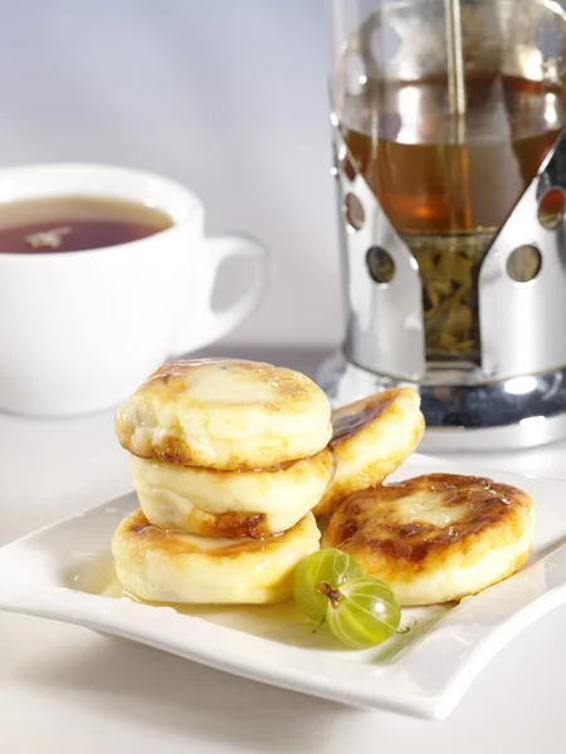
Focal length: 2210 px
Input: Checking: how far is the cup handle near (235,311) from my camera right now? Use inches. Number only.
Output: 33.8
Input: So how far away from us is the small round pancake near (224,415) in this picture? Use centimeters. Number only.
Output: 60.2
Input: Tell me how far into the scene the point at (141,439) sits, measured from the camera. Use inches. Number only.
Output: 24.1
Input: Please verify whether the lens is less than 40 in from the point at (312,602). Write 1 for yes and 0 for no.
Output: 1
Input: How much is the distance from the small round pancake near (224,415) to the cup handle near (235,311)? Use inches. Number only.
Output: 10.2
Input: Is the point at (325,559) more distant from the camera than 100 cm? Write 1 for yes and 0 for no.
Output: 0
